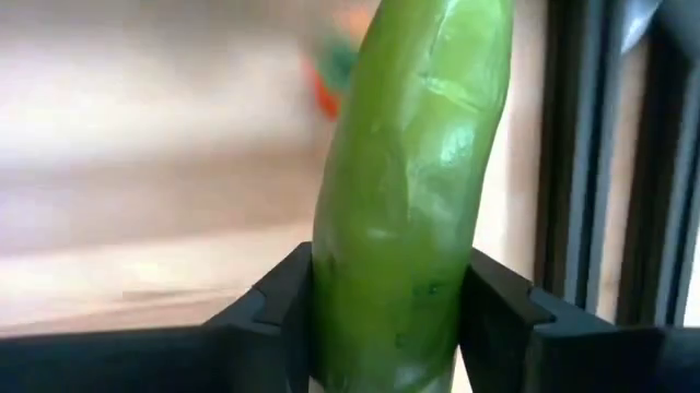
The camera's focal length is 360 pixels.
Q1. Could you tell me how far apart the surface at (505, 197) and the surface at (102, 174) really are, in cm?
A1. 17.1

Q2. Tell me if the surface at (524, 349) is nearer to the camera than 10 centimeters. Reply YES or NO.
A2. YES

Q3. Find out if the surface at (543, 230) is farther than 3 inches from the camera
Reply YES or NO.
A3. YES

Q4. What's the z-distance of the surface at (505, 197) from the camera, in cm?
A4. 17.0

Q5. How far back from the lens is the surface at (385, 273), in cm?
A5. 7.1

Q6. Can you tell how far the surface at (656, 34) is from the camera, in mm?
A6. 161

